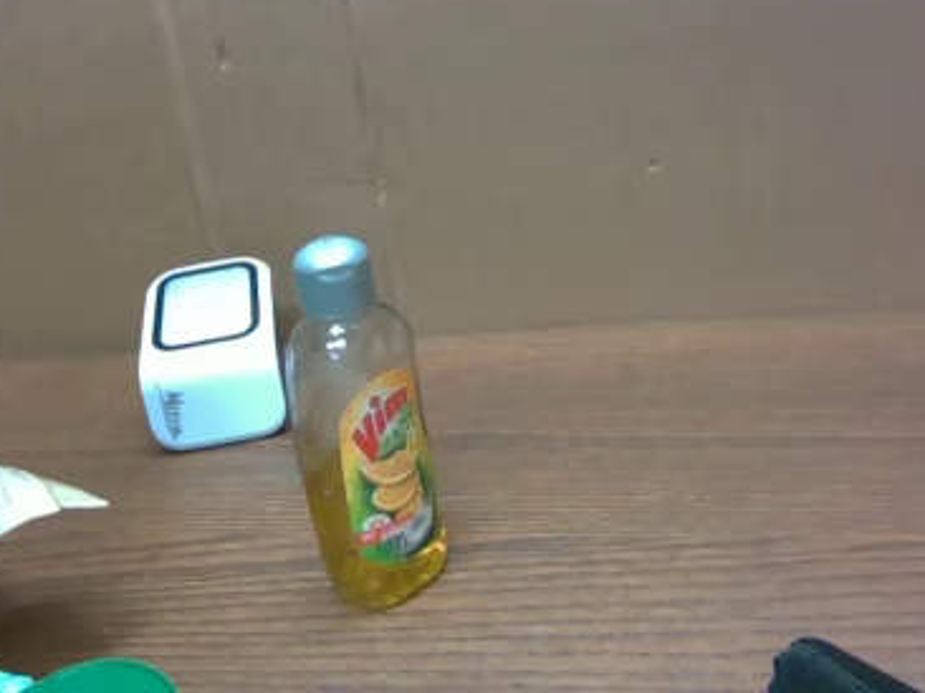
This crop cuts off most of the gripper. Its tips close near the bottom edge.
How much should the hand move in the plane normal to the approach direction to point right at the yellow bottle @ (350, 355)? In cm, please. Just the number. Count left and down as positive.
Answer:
[1.3, 5.8]
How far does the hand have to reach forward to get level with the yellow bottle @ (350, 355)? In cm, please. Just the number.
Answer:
23.2
